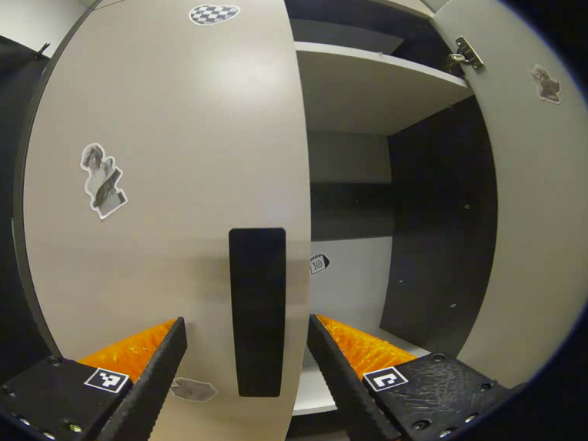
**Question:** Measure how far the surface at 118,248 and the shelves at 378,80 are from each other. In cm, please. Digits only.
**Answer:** 31.8

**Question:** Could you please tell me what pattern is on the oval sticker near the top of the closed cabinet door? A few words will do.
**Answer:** A checkered pattern

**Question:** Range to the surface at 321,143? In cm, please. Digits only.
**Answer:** 46.6

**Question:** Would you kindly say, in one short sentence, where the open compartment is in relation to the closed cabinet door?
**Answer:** The open compartment is to the right of the closed door.

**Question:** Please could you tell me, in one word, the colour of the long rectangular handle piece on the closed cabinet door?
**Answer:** Black

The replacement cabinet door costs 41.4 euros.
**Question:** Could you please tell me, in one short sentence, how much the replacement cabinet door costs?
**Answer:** The replacement cabinet door costs 41.4 euros.

